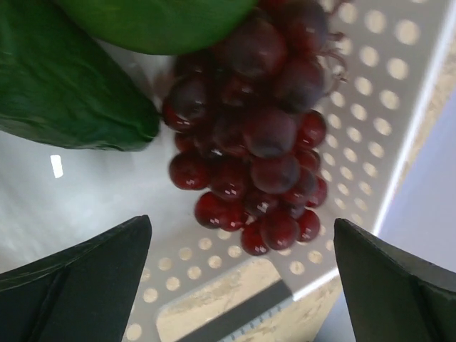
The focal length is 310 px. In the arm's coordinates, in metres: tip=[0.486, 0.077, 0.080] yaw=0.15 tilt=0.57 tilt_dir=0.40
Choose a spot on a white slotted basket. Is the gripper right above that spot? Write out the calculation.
White slotted basket: at (41, 195)
Going straight down, the gripper lands at: (227, 204)
Error right in the image ≈ -0.079 m
Error up in the image ≈ 0.004 m
Image right, in the arm's axes = (cos(yaw), sin(yaw)) = (cos(0.15), sin(0.15)) = (0.989, 0.149)
Image up, in the arm's axes = (-sin(yaw), cos(yaw)) = (-0.149, 0.989)
Move = error right * image right + error up * image up = -0.079 * (0.989, 0.149) + 0.004 * (-0.149, 0.989) = (-0.079, -0.008) m
Goal = tip + move = (0.486, 0.077) + (-0.079, -0.008) = (0.407, 0.069) m
Length of the move = sqrt((-0.079)^2 + (-0.008)^2) = 0.079 m
Lined up (within 0.02 m)? 0.079 >= 0.02, so no
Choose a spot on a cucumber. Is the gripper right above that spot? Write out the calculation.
Cucumber: at (41, 87)
Going straight down, the gripper lands at: (227, 204)
Error right in the image ≈ -0.055 m
Error up in the image ≈ 0.078 m
Image right, in the arm's axes = (cos(yaw), sin(yaw)) = (cos(0.15), sin(0.15)) = (0.989, 0.149)
Image up, in the arm's axes = (-sin(yaw), cos(yaw)) = (-0.149, 0.989)
Move = error right * image right + error up * image up = -0.055 * (0.989, 0.149) + 0.078 * (-0.149, 0.989) = (-0.066, 0.069) m
Goal = tip + move = (0.486, 0.077) + (-0.066, 0.069) = (0.420, 0.146) m
Length of the move = sqrt((-0.066)^2 + 0.069^2) = 0.095 m
Lined up (within 0.02 m)? 0.095 >= 0.02, so no
